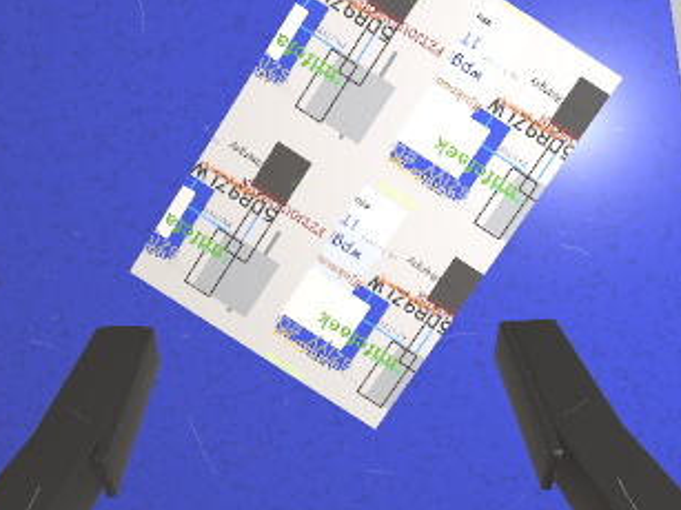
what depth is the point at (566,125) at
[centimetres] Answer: 38.8 centimetres
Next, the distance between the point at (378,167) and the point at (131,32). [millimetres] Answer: 192 millimetres
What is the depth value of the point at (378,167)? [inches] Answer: 15.6 inches
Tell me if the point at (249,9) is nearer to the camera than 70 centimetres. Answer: yes
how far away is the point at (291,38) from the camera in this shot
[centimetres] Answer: 37.9 centimetres
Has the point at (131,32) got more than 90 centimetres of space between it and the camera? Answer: no
